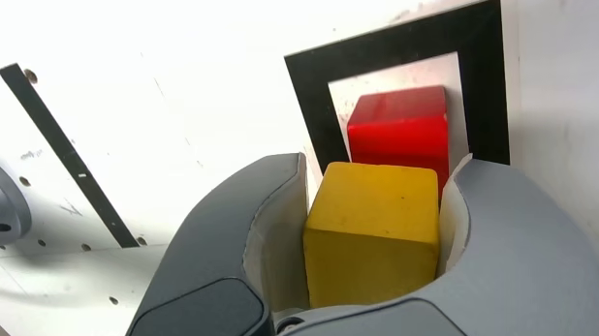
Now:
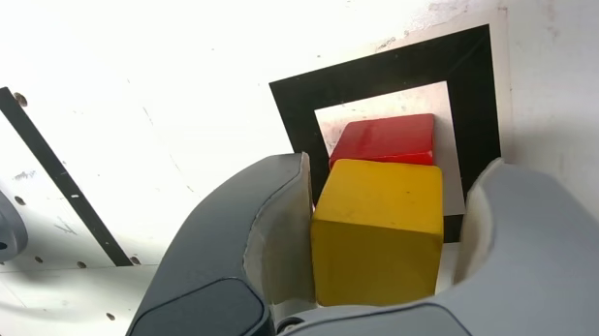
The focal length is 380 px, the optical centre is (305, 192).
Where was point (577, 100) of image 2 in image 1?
[582, 70]
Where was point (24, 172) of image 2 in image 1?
[31, 152]
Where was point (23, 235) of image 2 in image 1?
[27, 217]
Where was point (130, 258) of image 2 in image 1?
[136, 238]
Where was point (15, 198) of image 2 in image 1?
[20, 178]
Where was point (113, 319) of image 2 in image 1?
[116, 303]
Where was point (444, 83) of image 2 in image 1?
[455, 54]
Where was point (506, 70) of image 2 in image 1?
[515, 41]
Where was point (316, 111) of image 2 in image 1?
[329, 84]
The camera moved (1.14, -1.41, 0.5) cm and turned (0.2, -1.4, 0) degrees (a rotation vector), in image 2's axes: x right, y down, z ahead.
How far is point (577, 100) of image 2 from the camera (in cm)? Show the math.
Same point in image 1: (582, 70)
Lens distortion: small
With the camera's turn undone = (582, 70) rotated by (-0.2, 1.4, 0) degrees = (596, 69)
Parallax in y = 69 − 100 = -31 px
Pixels from centre = 69 − 192 = -123 px
Depth = (focal length × move down − pixels from centre × move ahead) ÷ parallax = (380 × (-1.41) − (-123) × 0.5) ÷ (-31) = (-535.8 − (-61.5)) ÷ (-31) = -474.3 ÷ (-31) = 15.3 cm
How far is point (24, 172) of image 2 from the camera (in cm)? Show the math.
Same point in image 1: (31, 152)
Lens distortion: small
With the camera's turn undone = (31, 152) rotated by (-0.2, 1.4, 0) degrees = (45, 154)
Parallax in x = 45 − 24 = 21 px
Pixels from centre = 45 − 305 = -260 px
Depth = (focal length × move right − pixels from centre × move ahead) ÷ parallax = (380 × 1.14 − (-260) × 0.5) ÷ 21 = (433.2 − (-130)) ÷ 21 = 563.2 ÷ 21 = 26.8 cm
